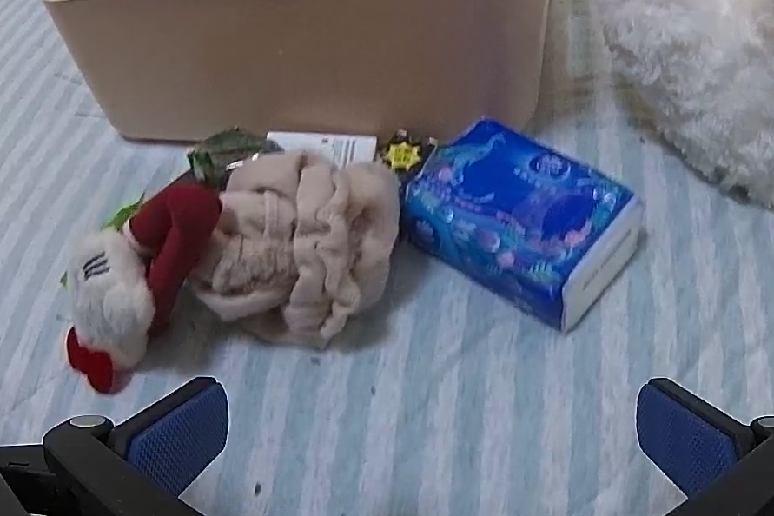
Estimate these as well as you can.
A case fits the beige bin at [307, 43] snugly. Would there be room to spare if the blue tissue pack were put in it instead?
yes
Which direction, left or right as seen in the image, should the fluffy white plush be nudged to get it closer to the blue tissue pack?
left
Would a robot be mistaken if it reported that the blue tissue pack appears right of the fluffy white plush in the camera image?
yes
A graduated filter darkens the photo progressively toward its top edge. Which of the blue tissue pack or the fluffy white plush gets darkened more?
the fluffy white plush
